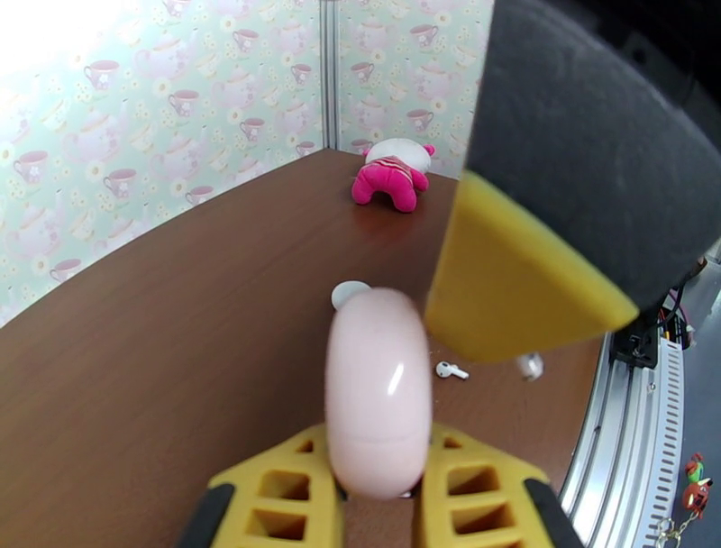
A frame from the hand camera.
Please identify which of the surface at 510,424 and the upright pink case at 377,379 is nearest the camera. The upright pink case at 377,379.
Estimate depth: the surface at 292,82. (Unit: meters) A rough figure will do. 0.83 meters.
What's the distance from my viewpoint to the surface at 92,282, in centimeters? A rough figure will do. 47 centimeters.
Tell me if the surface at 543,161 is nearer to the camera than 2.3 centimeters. No.
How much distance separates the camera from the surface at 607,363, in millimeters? 351 millimeters.
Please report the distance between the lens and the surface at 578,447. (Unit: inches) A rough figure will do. 11 inches.
